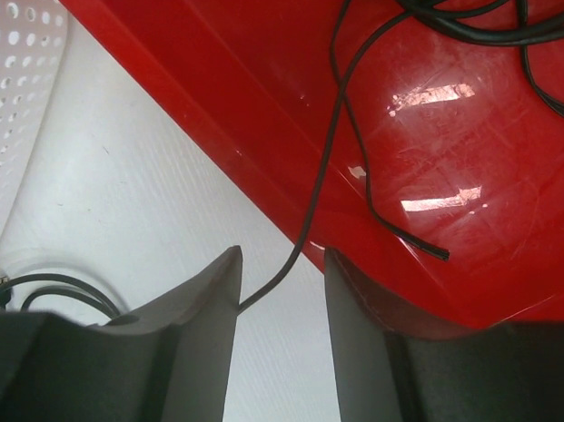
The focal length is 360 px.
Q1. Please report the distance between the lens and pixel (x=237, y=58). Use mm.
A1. 200 mm

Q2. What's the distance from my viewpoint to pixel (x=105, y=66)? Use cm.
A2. 22.2 cm

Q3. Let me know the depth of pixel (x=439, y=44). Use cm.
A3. 18.2 cm

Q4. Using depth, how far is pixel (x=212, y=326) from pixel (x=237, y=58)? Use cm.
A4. 15.8 cm

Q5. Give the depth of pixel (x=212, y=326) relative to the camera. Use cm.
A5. 9.5 cm

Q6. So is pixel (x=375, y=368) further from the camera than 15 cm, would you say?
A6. no

